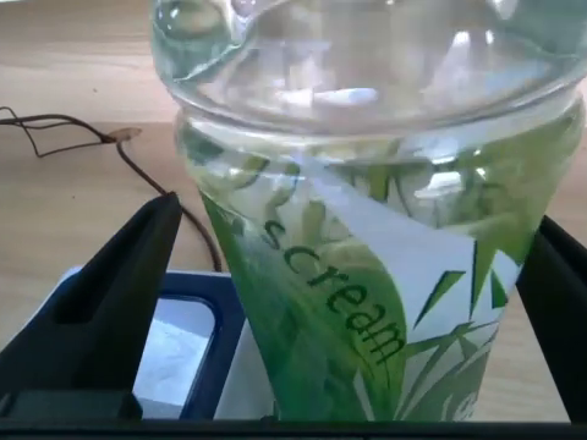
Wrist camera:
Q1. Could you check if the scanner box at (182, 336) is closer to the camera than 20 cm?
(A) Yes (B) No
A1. A

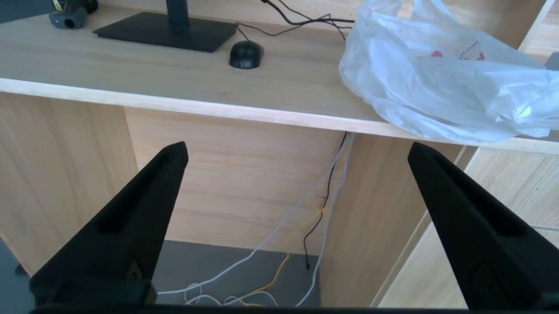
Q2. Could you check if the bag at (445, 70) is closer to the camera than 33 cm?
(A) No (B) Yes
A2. B

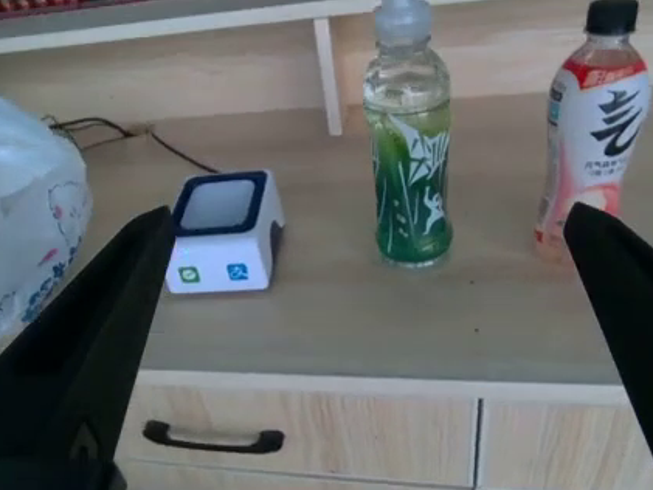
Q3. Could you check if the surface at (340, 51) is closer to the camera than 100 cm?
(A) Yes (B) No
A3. A

